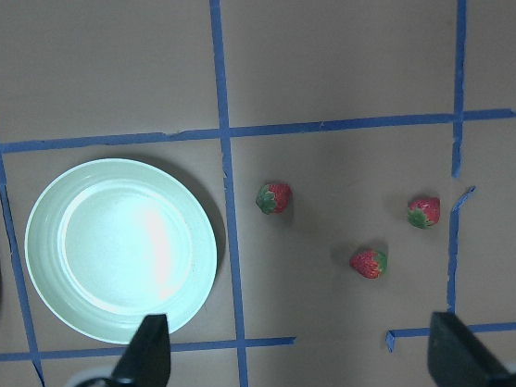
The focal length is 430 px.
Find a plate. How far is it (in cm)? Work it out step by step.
Position in the image: (120, 243)
Edge pixels: (28, 272), (210, 227)
Apparent size = √((210 - 28)² + (272 - 227)²) = 187 px
Physical size ≈ 19.5 cm
Depth = focal length · physical size / apparent size = 430 · 19.5 / 187 = 44.8 cm
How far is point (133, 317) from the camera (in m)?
0.48
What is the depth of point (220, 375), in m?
0.51
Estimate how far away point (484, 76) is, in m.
0.43
